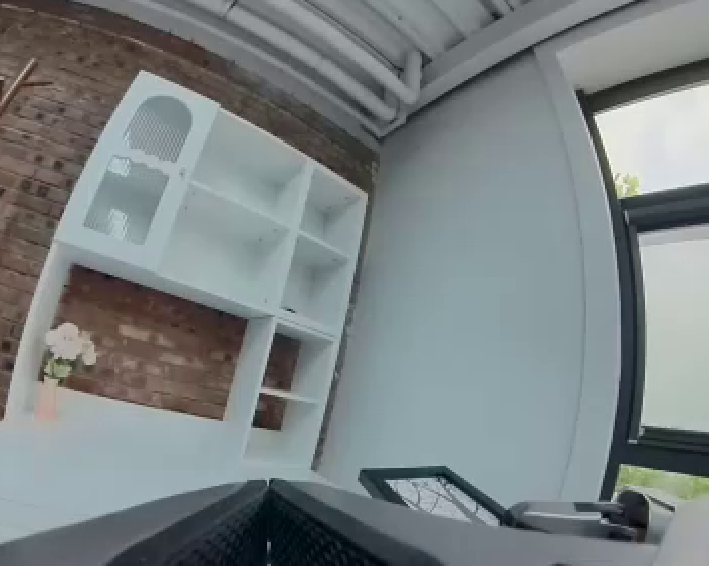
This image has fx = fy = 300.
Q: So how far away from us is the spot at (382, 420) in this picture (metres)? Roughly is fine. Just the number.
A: 1.3
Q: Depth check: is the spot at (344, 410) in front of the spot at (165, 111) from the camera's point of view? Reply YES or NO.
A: NO
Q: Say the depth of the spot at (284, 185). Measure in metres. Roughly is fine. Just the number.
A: 1.3
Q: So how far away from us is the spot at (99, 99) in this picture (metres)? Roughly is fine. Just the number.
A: 0.9
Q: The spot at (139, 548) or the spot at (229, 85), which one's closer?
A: spot at (139, 548)
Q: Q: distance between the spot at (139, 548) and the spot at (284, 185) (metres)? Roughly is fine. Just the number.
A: 1.3
